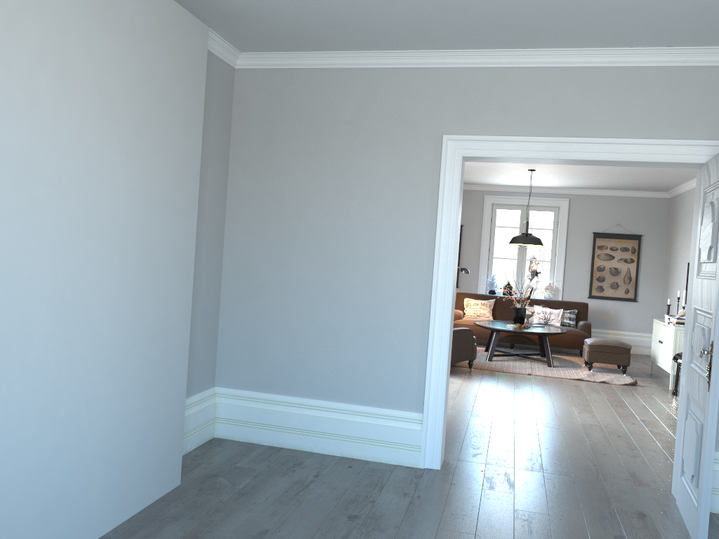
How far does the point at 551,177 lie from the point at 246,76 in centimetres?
637

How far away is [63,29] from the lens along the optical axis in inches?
95.4

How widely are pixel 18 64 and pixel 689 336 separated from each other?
376 centimetres

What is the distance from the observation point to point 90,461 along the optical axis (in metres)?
2.77

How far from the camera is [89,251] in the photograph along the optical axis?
2.66m

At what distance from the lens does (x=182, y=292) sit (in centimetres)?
344

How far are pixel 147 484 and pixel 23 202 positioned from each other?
1.67 meters

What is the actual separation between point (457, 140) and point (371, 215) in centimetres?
75

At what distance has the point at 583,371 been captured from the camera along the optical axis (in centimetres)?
828

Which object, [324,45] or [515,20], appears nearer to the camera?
[515,20]

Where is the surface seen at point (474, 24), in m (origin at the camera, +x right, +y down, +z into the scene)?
(0.66, -1.38, 3.56)

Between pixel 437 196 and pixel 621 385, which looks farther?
pixel 621 385

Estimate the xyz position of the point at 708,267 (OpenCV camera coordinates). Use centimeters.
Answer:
(194, 1, 346)

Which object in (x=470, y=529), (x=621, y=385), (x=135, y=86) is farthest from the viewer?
(x=621, y=385)

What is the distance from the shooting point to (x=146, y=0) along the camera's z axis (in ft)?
9.60

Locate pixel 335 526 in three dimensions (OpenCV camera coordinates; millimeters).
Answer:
(-123, 1324, 3164)

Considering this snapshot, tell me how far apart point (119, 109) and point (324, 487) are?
2356mm

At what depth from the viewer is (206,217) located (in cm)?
421

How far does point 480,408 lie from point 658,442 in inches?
60.1

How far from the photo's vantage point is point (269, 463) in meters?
4.01

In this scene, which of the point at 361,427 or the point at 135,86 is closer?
the point at 135,86

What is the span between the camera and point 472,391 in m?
6.60

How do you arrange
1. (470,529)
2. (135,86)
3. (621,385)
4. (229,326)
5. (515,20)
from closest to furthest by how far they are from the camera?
1. (135,86)
2. (470,529)
3. (515,20)
4. (229,326)
5. (621,385)
